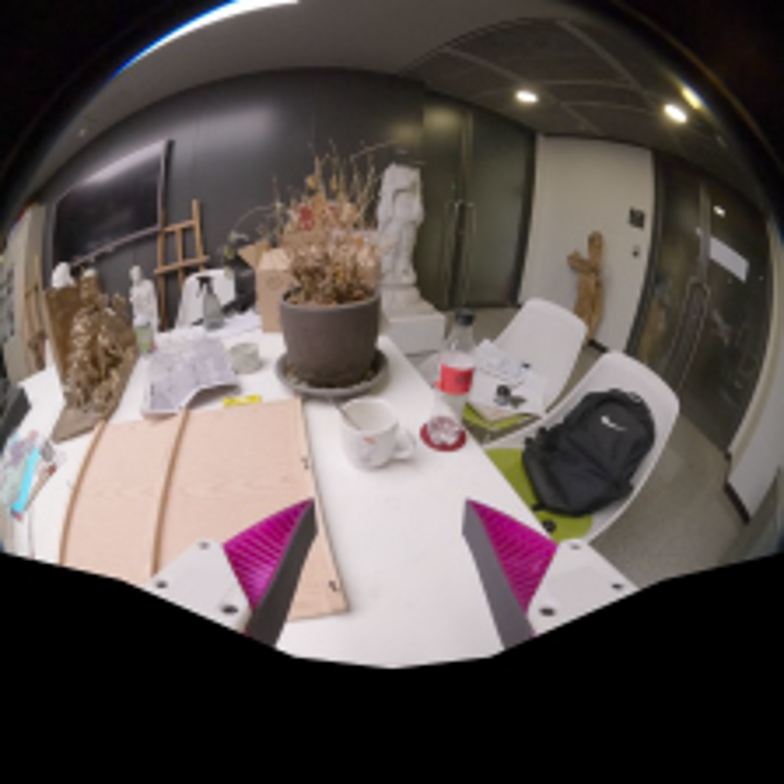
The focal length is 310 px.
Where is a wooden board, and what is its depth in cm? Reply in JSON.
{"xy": [194, 484], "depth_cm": 41.4}
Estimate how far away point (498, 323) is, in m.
3.33
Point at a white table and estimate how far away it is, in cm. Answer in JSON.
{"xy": [404, 526], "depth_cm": 40.2}
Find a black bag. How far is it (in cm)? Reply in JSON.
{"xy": [589, 453], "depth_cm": 73.0}
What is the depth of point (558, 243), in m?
3.01
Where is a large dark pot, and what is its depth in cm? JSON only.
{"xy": [330, 337], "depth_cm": 57.8}
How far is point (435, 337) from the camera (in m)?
2.53
